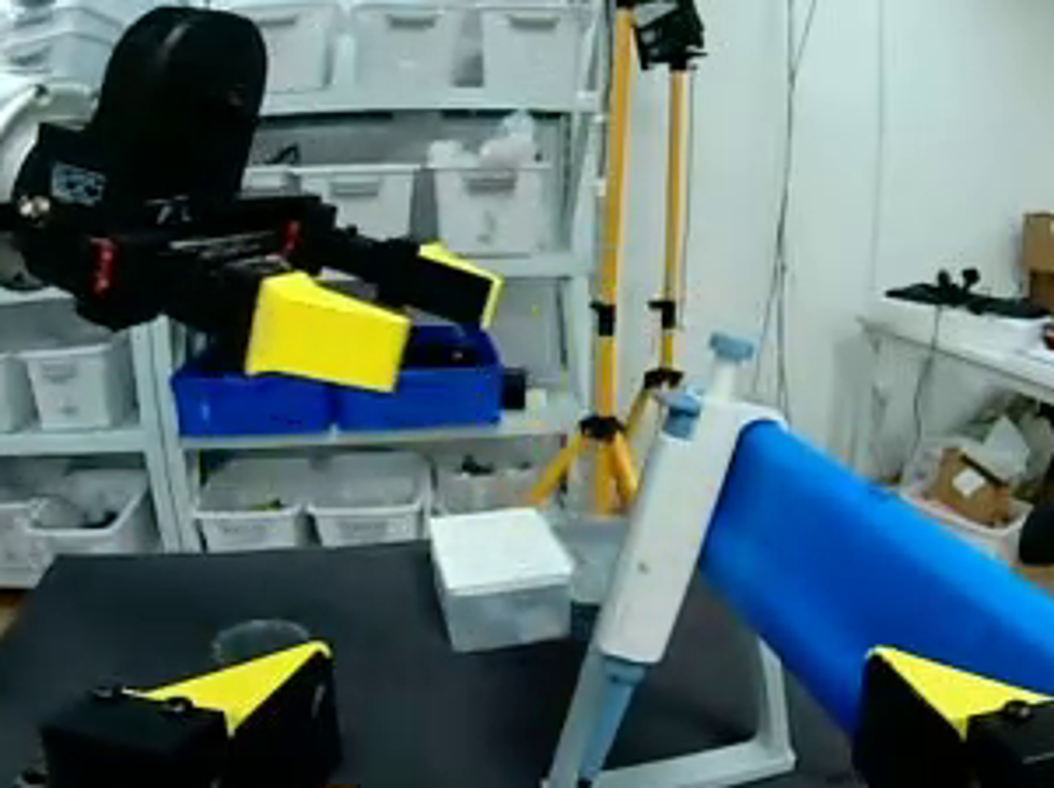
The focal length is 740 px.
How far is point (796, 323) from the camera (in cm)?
269.3
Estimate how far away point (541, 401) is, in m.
2.013
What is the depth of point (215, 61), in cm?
21.7
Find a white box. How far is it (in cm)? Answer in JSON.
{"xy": [498, 562], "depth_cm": 59.0}
